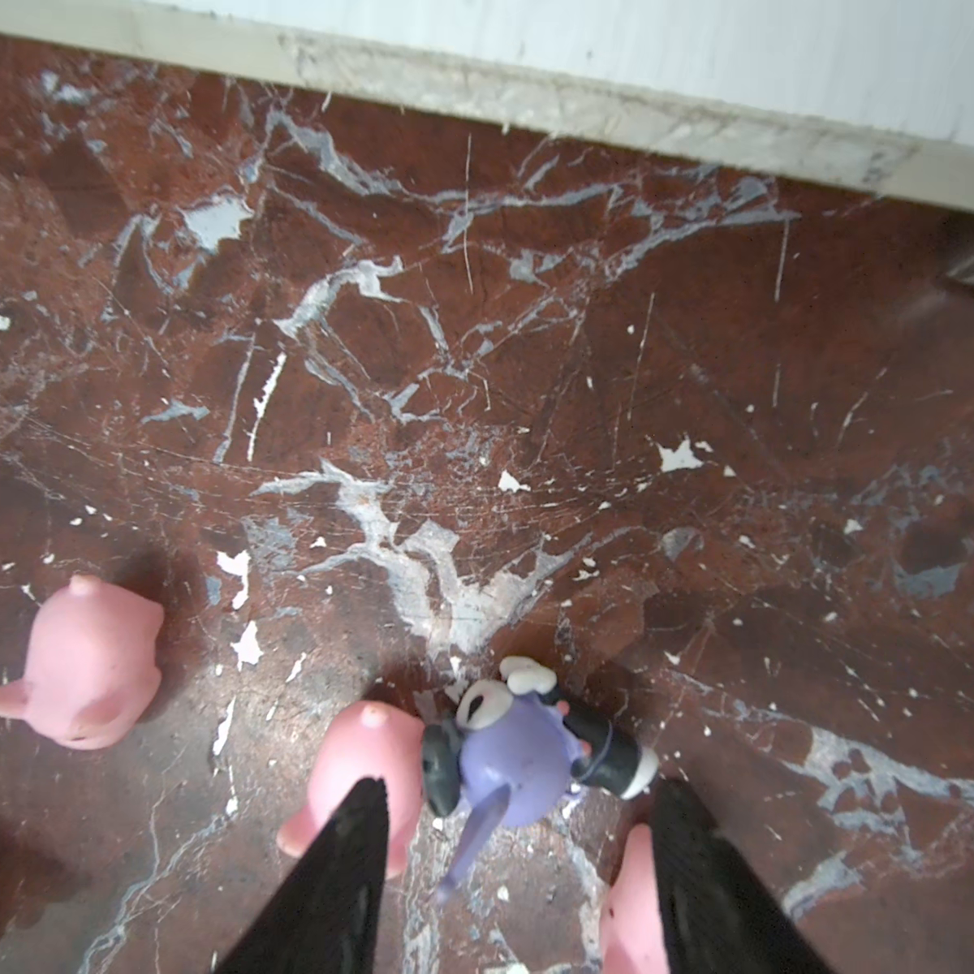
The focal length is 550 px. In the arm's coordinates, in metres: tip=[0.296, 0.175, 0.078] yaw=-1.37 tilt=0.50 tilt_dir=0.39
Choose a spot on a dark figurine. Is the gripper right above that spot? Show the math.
Dark figurine: pixel (514, 760)
Going straight down, the gripper lands at: (522, 716)
Gap right in the image ≈ -0.002 m
Gap up in the image ≈ -0.009 m
Image right, in the arm's axes = (cos(yaw), sin(yaw)) = (cos(-1.37), sin(-1.37)) = (0.199, -0.980)
Image up, in the arm's axes = (-sin(yaw), cos(yaw)) = (0.980, 0.199)
Move = gap right × image right + gap up × image up = -0.002 × (0.199, -0.980) + (-0.009) × (0.980, 0.199) = (-0.009, 0.000) m
Target = tip + move = (0.296, 0.175) + (-0.009, 0.000) = (0.287, 0.175) m
Length of the move = √((-0.009)² + 0.000²) = 0.009 m
Lined up (within 0.02 m)? 0.009 < 0.02, so yes
